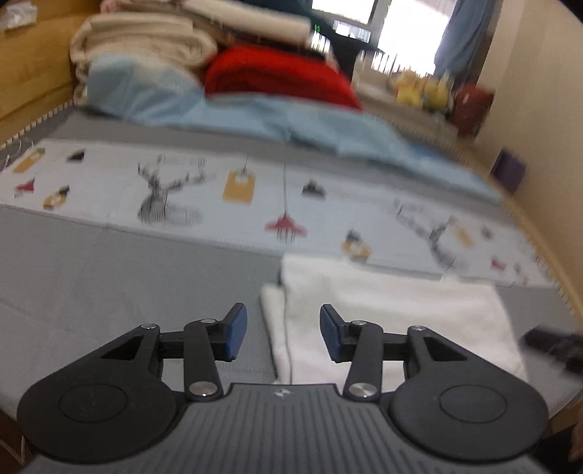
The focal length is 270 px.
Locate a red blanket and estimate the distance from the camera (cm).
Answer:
(277, 73), 73.5 cm

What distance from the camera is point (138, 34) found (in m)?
0.630

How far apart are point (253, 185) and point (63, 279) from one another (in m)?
0.417

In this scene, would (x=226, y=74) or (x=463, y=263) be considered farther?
(x=226, y=74)

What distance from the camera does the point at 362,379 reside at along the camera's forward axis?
6.5 centimetres

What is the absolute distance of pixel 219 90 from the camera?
0.784 meters

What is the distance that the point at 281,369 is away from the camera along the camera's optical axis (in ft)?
0.973

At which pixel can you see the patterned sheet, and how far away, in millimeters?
(204,193), 520 millimeters

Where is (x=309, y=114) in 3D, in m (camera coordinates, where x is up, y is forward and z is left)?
(0.420, 0.802, -0.080)

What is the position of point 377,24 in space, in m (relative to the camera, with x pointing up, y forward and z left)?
(1.773, 1.561, -0.747)

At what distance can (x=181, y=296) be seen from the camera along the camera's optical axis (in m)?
0.345

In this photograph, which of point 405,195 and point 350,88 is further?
point 350,88

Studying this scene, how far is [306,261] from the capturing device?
0.423m

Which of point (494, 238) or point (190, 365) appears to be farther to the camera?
point (494, 238)

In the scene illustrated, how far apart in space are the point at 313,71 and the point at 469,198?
2.475 feet

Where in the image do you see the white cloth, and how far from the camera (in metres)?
[383, 314], 0.381 metres

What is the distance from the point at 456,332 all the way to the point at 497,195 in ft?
3.327

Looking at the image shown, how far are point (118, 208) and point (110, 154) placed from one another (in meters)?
0.240

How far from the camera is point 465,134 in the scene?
4.294 ft

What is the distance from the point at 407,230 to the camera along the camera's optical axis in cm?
59.2
